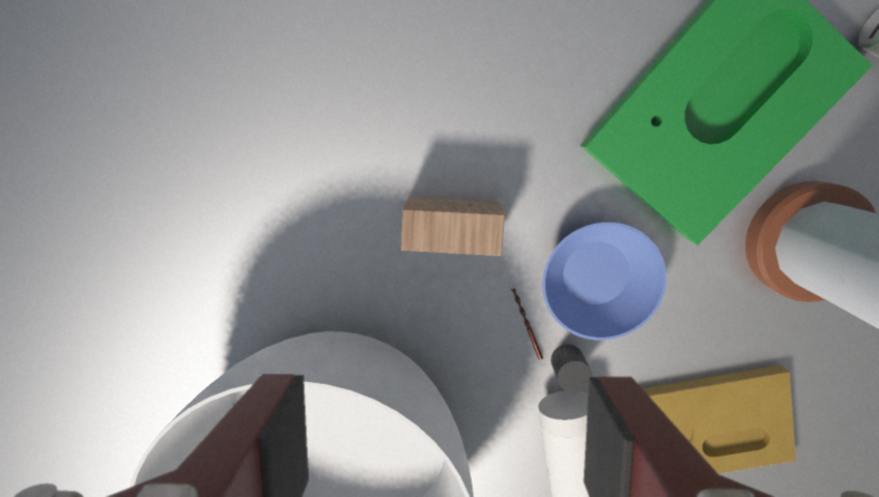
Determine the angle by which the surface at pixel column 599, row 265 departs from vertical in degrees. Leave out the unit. 90
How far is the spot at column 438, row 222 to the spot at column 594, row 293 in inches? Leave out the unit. 6
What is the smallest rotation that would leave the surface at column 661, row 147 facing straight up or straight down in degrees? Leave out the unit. 0
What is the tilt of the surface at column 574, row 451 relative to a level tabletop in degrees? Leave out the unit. 5
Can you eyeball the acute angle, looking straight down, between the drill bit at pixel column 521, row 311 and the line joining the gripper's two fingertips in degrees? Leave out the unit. 68
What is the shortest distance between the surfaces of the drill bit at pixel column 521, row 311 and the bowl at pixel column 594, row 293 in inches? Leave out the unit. 1
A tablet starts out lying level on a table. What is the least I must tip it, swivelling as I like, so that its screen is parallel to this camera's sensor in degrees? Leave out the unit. 14
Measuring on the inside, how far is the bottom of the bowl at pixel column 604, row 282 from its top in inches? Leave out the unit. 1
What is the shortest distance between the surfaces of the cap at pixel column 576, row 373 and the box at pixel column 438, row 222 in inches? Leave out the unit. 4
